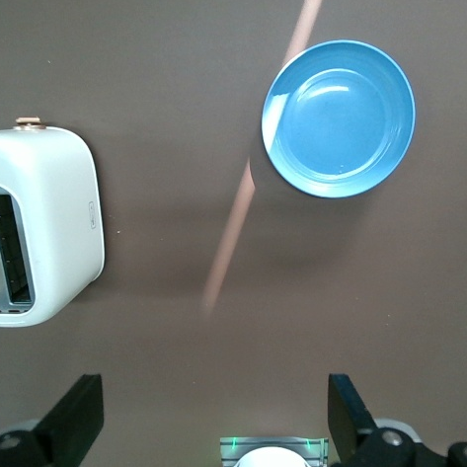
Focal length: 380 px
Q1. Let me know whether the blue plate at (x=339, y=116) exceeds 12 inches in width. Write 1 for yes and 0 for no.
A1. 0

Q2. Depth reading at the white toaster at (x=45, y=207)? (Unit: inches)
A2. The white toaster at (x=45, y=207) appears at a camera distance of 16.3 inches.

